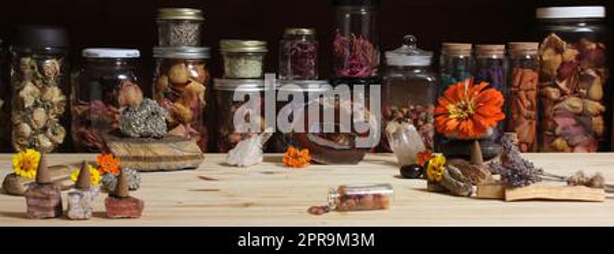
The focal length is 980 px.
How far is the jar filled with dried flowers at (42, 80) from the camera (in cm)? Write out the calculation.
Edge pixels: (40, 25), (39, 150)
True span ~ 21.5 cm
Apparent span = sqrt((40 - 39)**2 + (150 - 25)**2) = 125 px
Distance from the camera = focal length * true span / apparent span = 980 * 21.5 / 125 = 168.6 cm
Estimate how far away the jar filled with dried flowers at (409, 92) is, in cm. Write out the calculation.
Edge pixels: (406, 34), (432, 149)
True span ~ 20.7 cm
Apparent span = sqrt((432 - 406)**2 + (149 - 34)**2) = 118 px
Distance from the camera = focal length * true span / apparent span = 980 * 20.7 / 118 = 171.9 cm
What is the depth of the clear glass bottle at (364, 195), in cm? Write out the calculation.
Edge pixels: (327, 199), (392, 196)
True span ~ 8.4 cm
Apparent span = sqrt((392 - 327)**2 + (199 - 196)**2) = 65 px
Distance from the camera = focal length * true span / apparent span = 980 * 8.4 / 65 = 126.6 cm
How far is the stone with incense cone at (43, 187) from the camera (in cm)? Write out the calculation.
Edge pixels: (41, 152), (48, 218)
True span ~ 8.0 cm
Apparent span = sqrt((48 - 41)**2 + (218 - 152)**2) = 66 px
Distance from the camera = focal length * true span / apparent span = 980 * 8.0 / 66 = 118.8 cm
